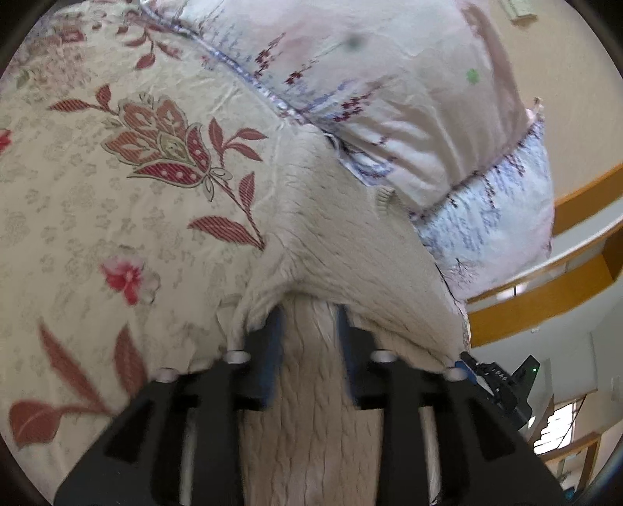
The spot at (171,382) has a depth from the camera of 0.062 meters.
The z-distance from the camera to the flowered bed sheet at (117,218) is 0.079 meters.
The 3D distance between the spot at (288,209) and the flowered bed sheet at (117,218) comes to 0.107 meters.
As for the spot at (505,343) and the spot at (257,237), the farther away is the spot at (505,343).
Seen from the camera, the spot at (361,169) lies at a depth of 0.297 meters.
